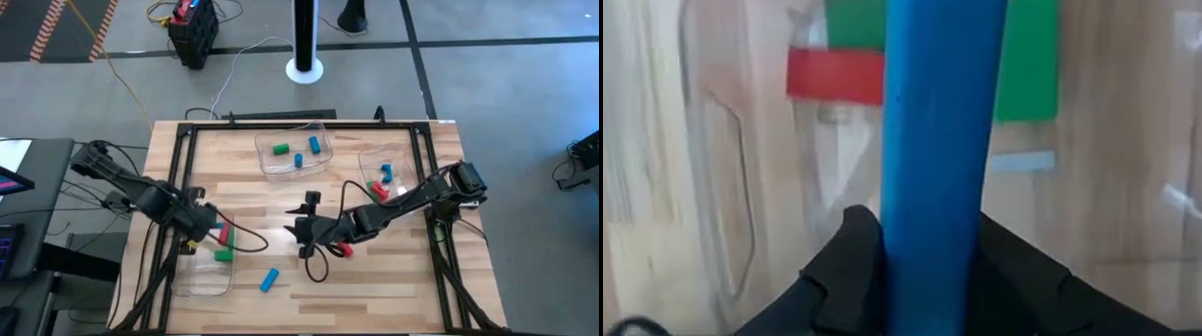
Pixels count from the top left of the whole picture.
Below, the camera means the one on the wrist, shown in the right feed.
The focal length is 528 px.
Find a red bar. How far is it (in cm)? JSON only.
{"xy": [834, 75], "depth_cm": 24.8}
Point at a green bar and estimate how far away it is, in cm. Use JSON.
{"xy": [1032, 52], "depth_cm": 24.2}
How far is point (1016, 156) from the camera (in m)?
0.269
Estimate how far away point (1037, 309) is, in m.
0.065
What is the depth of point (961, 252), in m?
0.086
